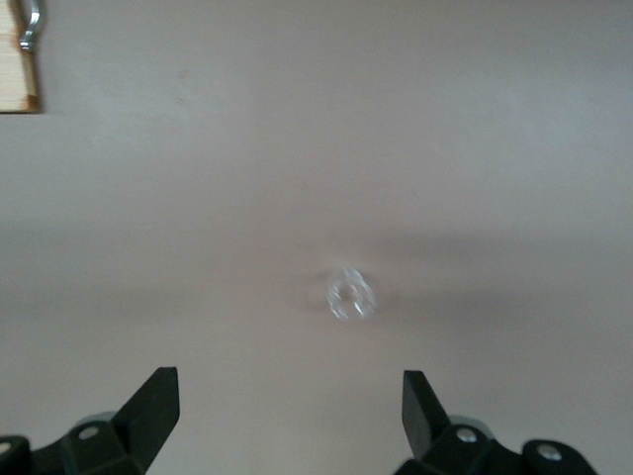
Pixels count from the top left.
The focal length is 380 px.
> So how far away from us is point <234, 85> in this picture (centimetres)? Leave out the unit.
42.3
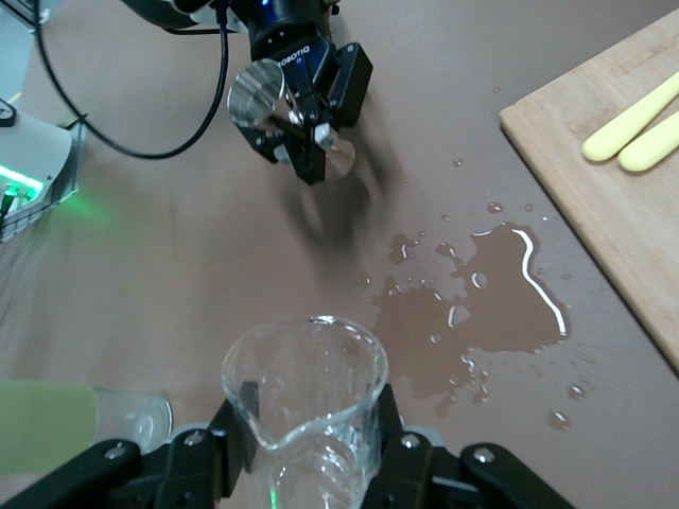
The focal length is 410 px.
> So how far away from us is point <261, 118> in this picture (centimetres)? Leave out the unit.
26.3
